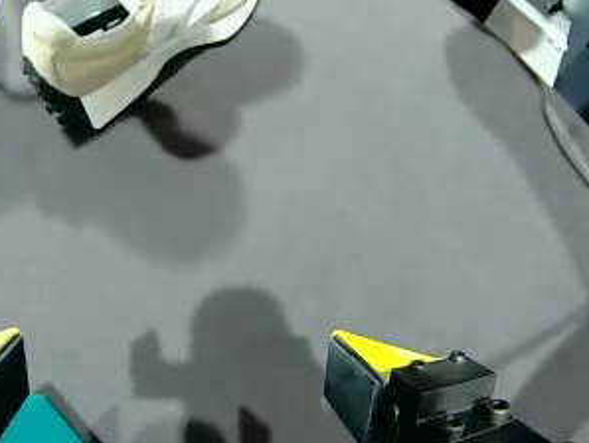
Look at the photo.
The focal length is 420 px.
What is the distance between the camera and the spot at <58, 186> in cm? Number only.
30.5
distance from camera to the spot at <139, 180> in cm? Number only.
32.0
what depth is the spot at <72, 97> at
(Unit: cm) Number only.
29.7
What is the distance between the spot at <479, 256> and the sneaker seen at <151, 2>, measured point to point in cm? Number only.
35.3
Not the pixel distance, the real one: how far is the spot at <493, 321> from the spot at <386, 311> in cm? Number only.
11.0
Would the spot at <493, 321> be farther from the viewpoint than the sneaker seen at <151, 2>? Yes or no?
yes
